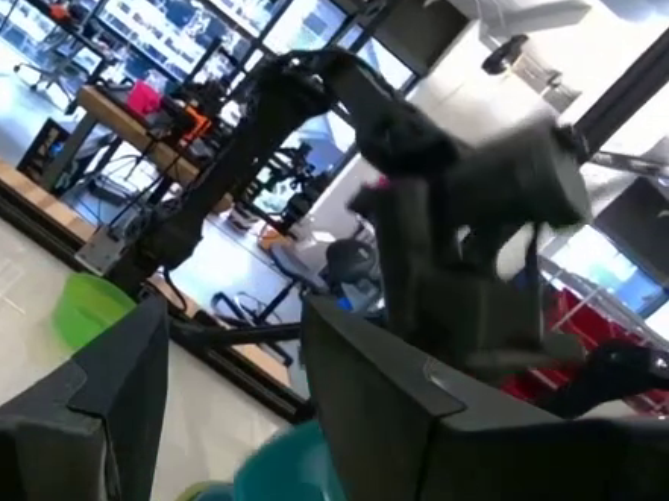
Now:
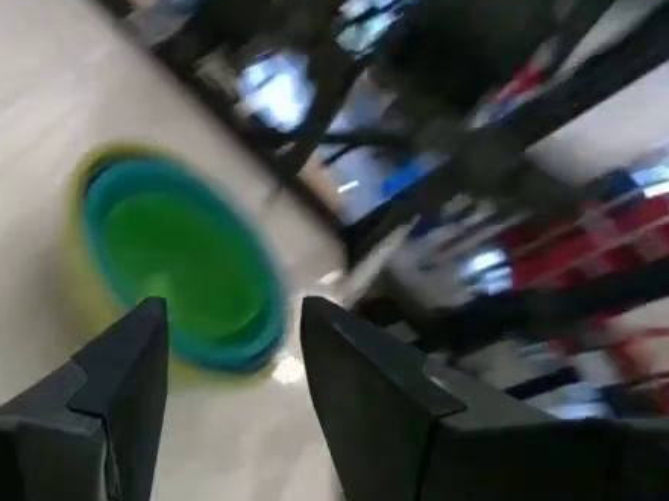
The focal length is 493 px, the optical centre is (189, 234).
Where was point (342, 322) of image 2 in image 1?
on the gripper
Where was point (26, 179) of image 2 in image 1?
hidden
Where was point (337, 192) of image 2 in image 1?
[291, 377]
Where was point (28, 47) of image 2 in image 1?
[2, 323]
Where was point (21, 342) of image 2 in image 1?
out of view
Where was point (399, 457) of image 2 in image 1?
on the gripper
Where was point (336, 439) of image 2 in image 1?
on the gripper
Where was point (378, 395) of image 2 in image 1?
on the gripper
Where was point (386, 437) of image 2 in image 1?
on the gripper
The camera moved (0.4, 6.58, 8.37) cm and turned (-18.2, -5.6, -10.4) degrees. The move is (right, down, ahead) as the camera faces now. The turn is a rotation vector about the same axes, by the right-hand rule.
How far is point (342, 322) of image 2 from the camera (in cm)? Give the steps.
In image 1: it moves with the camera, so can't triangulate
Depth ~ 9.0 cm
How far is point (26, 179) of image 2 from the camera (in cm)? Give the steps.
In image 1: hidden, so can't triangulate
Depth ~ 36.8 cm
